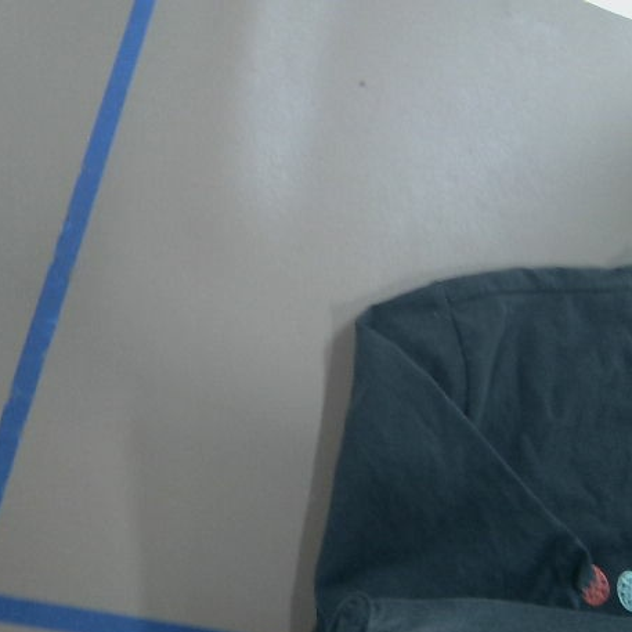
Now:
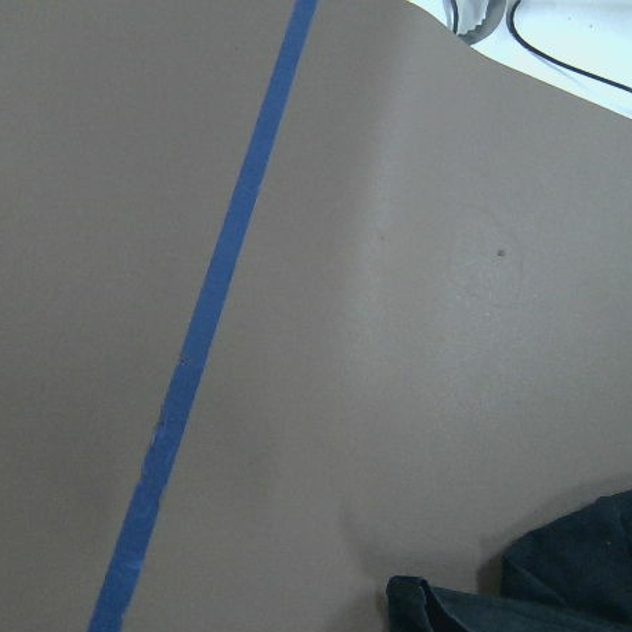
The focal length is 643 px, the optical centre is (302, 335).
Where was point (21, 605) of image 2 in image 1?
out of view
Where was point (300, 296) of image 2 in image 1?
[183, 122]
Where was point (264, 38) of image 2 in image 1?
out of view
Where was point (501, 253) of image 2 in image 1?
[362, 84]
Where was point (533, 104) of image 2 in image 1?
out of view
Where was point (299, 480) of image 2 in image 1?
[181, 265]
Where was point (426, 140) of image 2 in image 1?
out of view
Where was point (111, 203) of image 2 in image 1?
[17, 45]
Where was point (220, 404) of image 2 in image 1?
[115, 207]
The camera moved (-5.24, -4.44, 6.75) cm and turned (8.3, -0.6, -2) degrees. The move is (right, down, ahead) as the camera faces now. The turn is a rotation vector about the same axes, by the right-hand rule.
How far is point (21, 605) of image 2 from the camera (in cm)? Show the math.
Same point in image 1: out of view, so can't triangulate
Estimated depth ≈ 20.0 cm
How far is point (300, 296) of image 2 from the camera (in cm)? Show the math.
Same point in image 1: (183, 122)
Lens distortion: small
Corrected for the turn = (183, 122) rotated by (-8.3, 0.6, 2) degrees = (200, 218)
Parallax in x = 200 − 300 = -100 px
Pixels from centre = 200 − 302 = -102 px
Depth = (focal length × move right − pixels from centre × move ahead) / parallax = (643 × (-5.24) − (-102) × 6.75) / (-100) = (-3369.32 − (-688.5)) / (-100) = -2680.82 / (-100) = 26.8 cm
